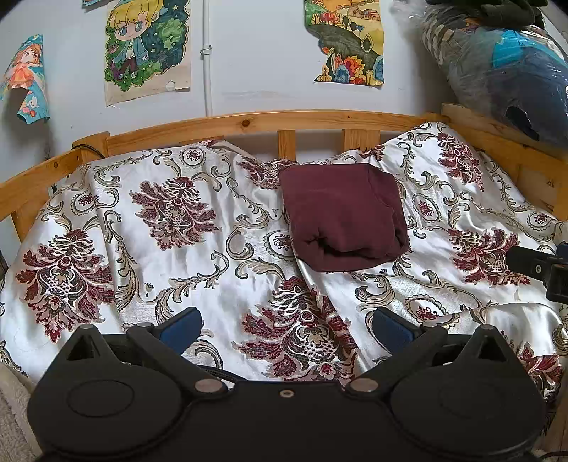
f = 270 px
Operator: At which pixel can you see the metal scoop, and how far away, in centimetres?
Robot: I don't see any metal scoop in this image.
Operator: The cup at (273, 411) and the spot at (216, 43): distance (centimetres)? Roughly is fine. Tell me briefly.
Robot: No cup in view, so I can't say.
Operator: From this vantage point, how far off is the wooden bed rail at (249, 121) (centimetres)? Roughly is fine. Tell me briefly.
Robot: The wooden bed rail at (249, 121) sits about 62 cm away.
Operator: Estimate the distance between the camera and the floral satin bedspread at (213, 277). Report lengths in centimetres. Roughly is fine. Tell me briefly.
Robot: The floral satin bedspread at (213, 277) sits about 36 cm away.
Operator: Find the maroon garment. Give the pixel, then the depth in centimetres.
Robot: (343, 220), 37 cm
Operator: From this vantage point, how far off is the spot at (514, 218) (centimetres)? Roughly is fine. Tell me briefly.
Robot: Close to 43 cm.
